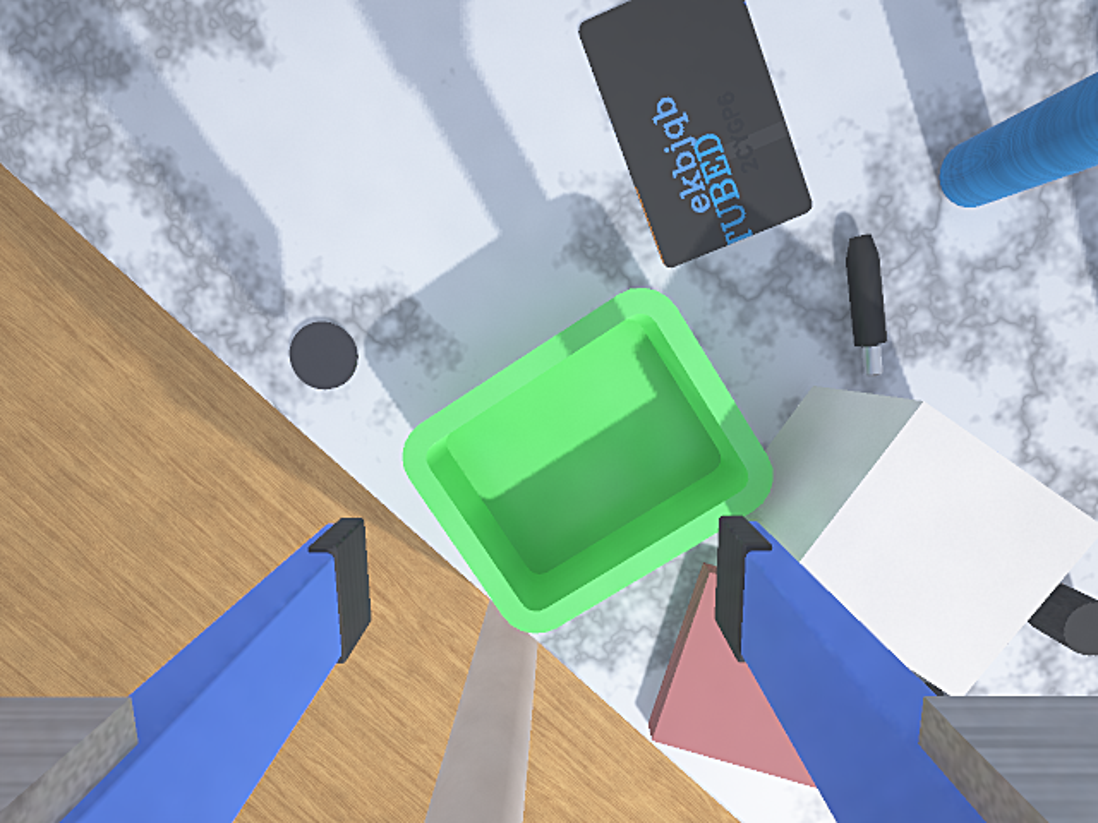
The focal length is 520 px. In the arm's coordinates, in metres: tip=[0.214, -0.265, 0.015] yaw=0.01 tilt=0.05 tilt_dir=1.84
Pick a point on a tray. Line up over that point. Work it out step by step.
Tray: at (589, 462)
Going straight down, the gripper lands at: (548, 493)
Error right in the image ≈ 0.015 m
Error up in the image ≈ 0.012 m
Image right, in the arm's axes = (cos(yaw), sin(yaw)) = (cos(0.01), sin(0.01)) = (1.000, 0.010)
Image up, in the arm's axes = (-sin(yaw), cos(yaw)) = (-0.010, 1.000)
Move = error right × image right + error up × image up = 0.015 × (1.000, 0.010) + 0.012 × (-0.010, 1.000) = (0.015, 0.012) m
Goal = tip + move = (0.214, -0.265) + (0.015, 0.012) = (0.229, -0.253) m
Length of the move = √(0.015² + 0.012²) = 0.019 m
Already lined up (within 0.02 m)? 0.019 < 0.02, so yes
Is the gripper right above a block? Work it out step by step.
Block: at (918, 528)
Going straight down, the gripper lands at: (548, 493)
Error right in the image ≈ 0.096 m
Error up in the image ≈ 0.006 m (as if seen from straight overhead; perspective puts the point's pixel below the landing spot)
Image right, in the arm's axes = (cos(yaw), sin(yaw)) = (cos(0.01), sin(0.01)) = (1.000, 0.010)
Image up, in the arm's axes = (-sin(yaw), cos(yaw)) = (-0.010, 1.000)
Move = error right × image right + error up × image up = 0.096 × (1.000, 0.010) + 0.006 × (-0.010, 1.000) = (0.096, 0.007) m
Goal = tip + move = (0.214, -0.265) + (0.096, 0.007) = (0.310, -0.258) m
Length of the move = √(0.096² + 0.007²) = 0.096 m
Lined up (within 0.02 m)? 0.096 ≥ 0.02, so no
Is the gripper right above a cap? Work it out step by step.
Cap: at (1069, 619)
Going straight down, the gripper lands at: (548, 493)
Error right in the image ≈ 0.178 m
Error up in the image ≈ -0.041 m
Image right, in the arm's axes = (cos(yaw), sin(yaw)) = (cos(0.01), sin(0.01)) = (1.000, 0.010)
Image up, in the arm's axes = (-sin(yaw), cos(yaw)) = (-0.010, 1.000)
Move = error right × image right + error up × image up = 0.178 × (1.000, 0.010) + (-0.041) × (-0.010, 1.000) = (0.178, -0.039) m
Goal = tip + move = (0.214, -0.265) + (0.178, -0.039) = (0.392, -0.304) m
Length of the move = √(0.178² + (-0.039)²) = 0.182 m
Lined up (within 0.02 m)? 0.182 ≥ 0.02, so no
